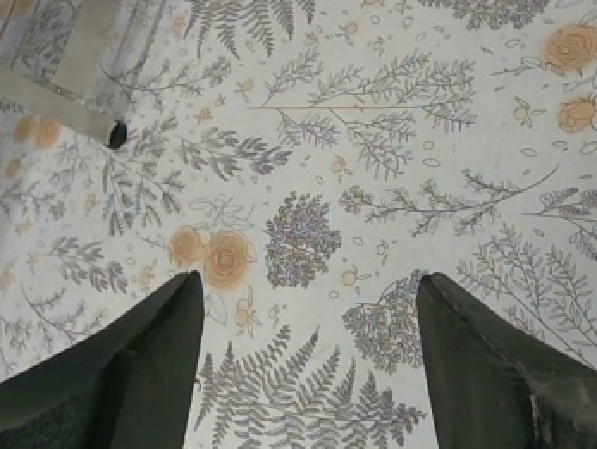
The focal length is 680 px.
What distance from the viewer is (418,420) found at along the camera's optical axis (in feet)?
1.167

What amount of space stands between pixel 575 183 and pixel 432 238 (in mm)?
81

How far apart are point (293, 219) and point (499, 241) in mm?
136

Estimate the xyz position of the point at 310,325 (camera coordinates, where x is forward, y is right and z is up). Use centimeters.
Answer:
(40.7, 0.7, -6.1)

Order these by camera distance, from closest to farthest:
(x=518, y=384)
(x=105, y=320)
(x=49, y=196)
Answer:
1. (x=518, y=384)
2. (x=105, y=320)
3. (x=49, y=196)

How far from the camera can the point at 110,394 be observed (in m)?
0.086

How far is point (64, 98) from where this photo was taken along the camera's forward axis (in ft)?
1.654

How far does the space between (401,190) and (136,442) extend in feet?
1.029

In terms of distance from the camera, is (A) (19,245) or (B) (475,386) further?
(A) (19,245)

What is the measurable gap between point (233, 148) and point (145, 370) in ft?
1.270

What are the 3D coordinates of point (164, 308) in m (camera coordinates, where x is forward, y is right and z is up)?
(0.118, -0.023, -0.015)

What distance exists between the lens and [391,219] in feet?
1.290

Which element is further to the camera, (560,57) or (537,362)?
(560,57)

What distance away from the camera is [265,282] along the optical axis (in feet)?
1.422

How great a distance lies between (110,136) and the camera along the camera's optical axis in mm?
549

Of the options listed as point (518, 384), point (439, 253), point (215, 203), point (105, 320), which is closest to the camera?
point (518, 384)

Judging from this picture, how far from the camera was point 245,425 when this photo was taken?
0.417 meters

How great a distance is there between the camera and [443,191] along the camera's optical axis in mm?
379

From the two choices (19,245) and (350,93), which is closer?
(350,93)

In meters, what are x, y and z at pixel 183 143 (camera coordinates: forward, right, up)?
(0.508, -0.087, 0.061)

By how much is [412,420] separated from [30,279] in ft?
1.191

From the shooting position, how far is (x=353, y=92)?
43.1 cm

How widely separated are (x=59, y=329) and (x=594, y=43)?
0.432 m
